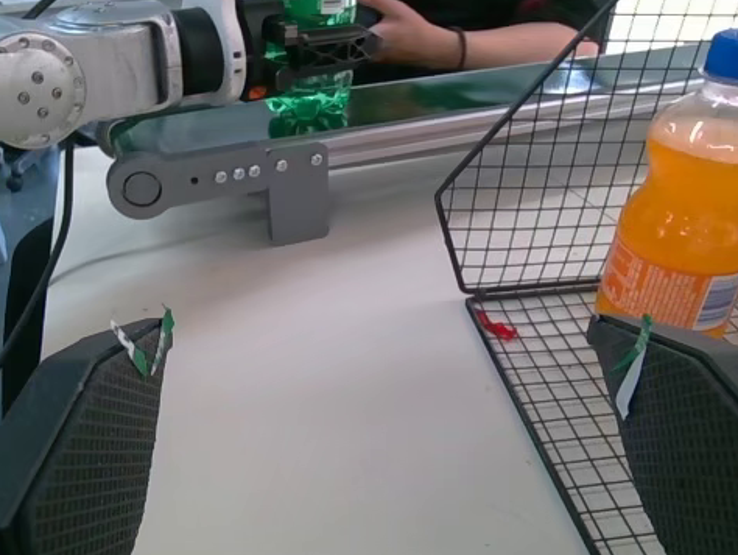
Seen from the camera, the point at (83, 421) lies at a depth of 7 centimetres.
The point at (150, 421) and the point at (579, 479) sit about 22 centimetres from each other.
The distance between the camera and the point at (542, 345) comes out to 34 centimetres.
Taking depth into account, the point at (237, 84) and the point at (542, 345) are 23 centimetres apart.
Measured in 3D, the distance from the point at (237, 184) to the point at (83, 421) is 33 centimetres.
